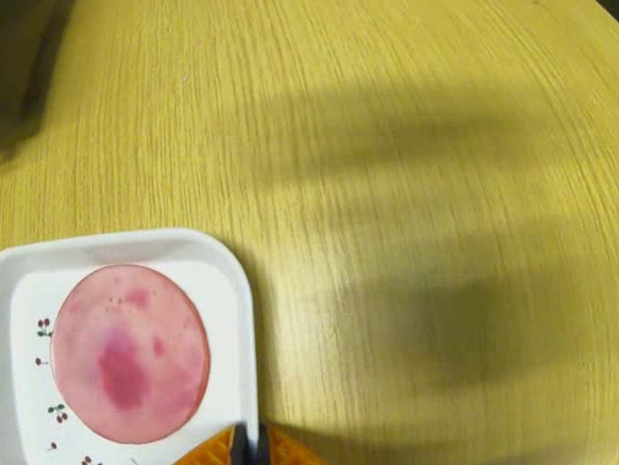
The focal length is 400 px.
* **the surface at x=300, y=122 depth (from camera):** 156 mm
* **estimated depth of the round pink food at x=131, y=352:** 139 mm
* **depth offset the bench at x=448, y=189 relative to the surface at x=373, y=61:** -21 mm
